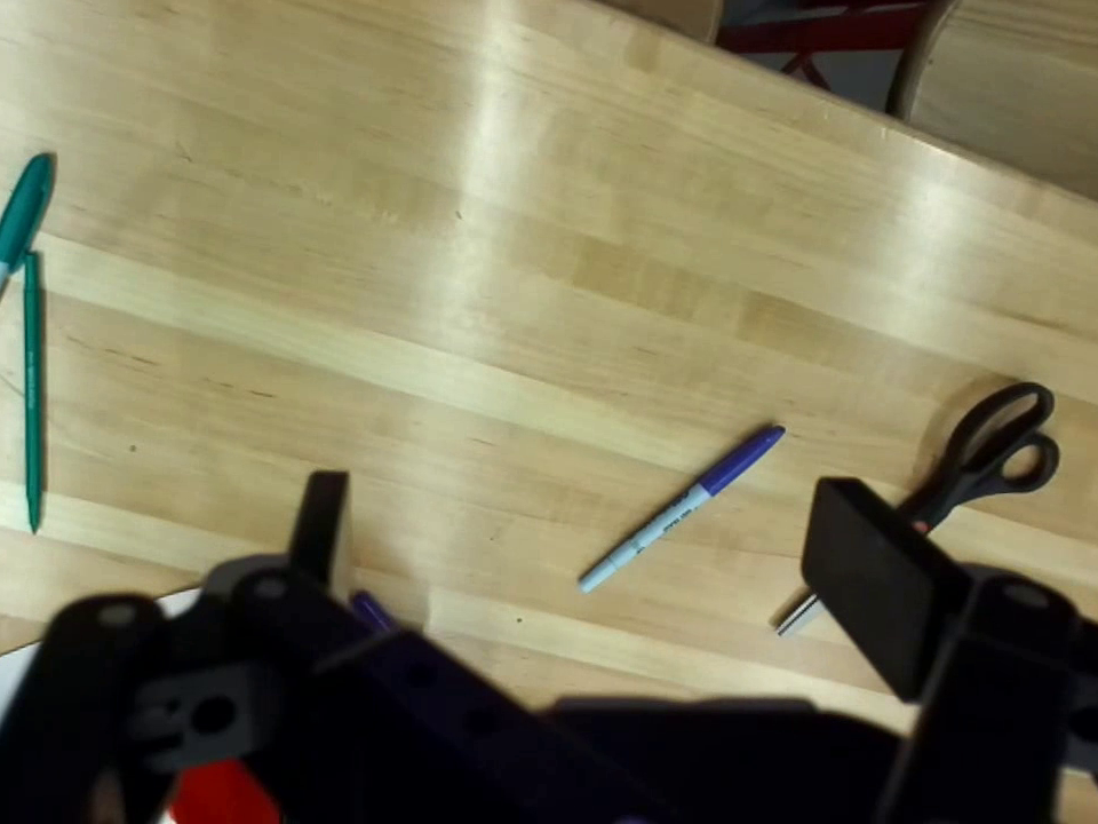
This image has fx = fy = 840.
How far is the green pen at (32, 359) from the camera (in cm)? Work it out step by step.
True span ~ 14.4 cm
Edges: (31, 252), (35, 532)
Span in pixels = sqrt((35 - 31)**2 + (532 - 252)**2) = 280 px
Distance from the camera = focal length * true span / span in pixels = 840 * 14.4 / 280 = 43.2 cm
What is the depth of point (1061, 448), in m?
0.483
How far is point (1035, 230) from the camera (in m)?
0.439
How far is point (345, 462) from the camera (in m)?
0.449
